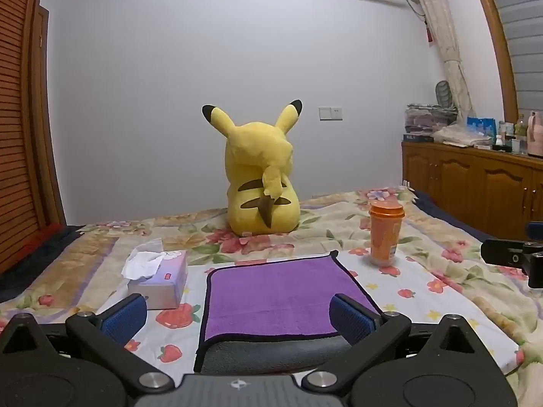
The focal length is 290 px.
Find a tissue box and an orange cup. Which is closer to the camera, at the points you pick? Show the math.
Tissue box: at (161, 290), depth: about 48.7 cm
Orange cup: at (386, 215), depth: about 53.8 cm
Comparison: 48.7 < 53.8
Answer: tissue box
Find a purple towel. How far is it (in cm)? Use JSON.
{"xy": [285, 297], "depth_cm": 50.5}
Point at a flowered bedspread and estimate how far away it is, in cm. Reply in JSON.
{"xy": [83, 276], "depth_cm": 64.3}
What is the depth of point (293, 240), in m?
0.817
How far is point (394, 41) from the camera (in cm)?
158.4
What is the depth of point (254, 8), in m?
1.500
